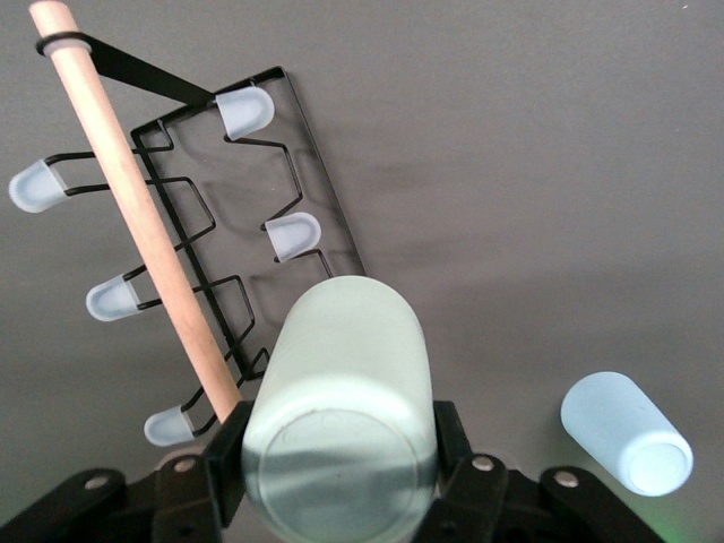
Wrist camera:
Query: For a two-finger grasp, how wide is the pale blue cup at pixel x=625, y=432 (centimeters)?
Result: My estimate is 6.4 cm.
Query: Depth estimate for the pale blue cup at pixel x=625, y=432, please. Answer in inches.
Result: I'd estimate 13.1 in.
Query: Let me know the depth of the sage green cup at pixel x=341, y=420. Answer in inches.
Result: Maybe 4.6 in.
